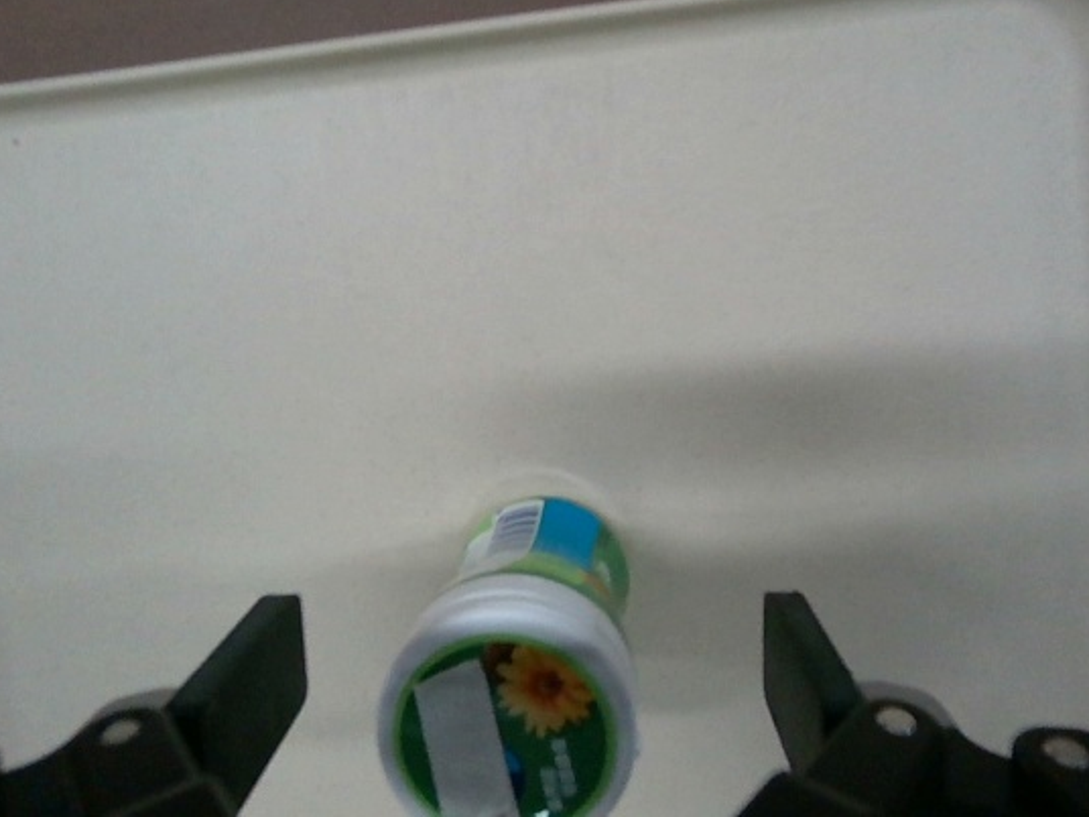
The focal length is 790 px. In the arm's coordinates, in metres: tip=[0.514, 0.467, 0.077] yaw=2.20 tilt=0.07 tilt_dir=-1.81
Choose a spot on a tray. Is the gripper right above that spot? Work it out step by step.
Tray: at (795, 263)
Spot straight below the gripper: (542, 580)
Offset right in the picture ≈ 0.068 m
Offset up in the picture ≈ 0.065 m
Picture right, in the arm's axes = (cos(yaw), sin(yaw)) = (cos(2.20), sin(2.20)) = (-0.589, 0.808)
Picture up, in the arm's axes = (-sin(yaw), cos(yaw)) = (-0.808, -0.589)
Move = offset right × picture right + offset up × picture up = 0.068 × (-0.589, 0.808) + 0.065 × (-0.808, -0.589) = (-0.093, 0.017) m
Target = tip + move = (0.514, 0.467) + (-0.093, 0.017) = (0.421, 0.484) m
Length of the move = √((-0.093)² + 0.017²) = 0.095 m
Lined up (within 0.02 m)? 0.095 ≥ 0.02, so no
